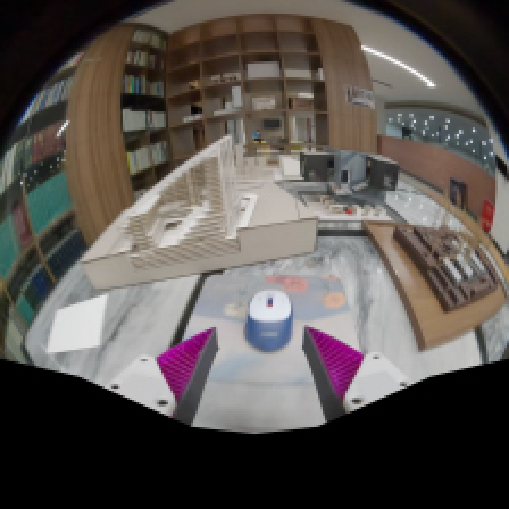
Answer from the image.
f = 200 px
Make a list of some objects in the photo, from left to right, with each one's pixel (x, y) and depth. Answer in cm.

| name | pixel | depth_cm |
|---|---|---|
| white architectural model | [198, 219] | 37.1 |
| colorful mouse pad | [246, 389] | 20.3 |
| blue and white mouse | [271, 312] | 26.1 |
| black computer monitor | [316, 167] | 59.2 |

